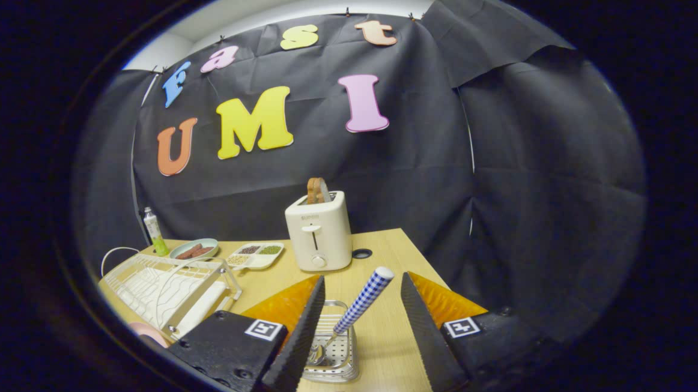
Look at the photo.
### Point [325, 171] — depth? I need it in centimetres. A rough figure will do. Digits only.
68

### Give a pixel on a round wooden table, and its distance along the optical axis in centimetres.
not in this picture

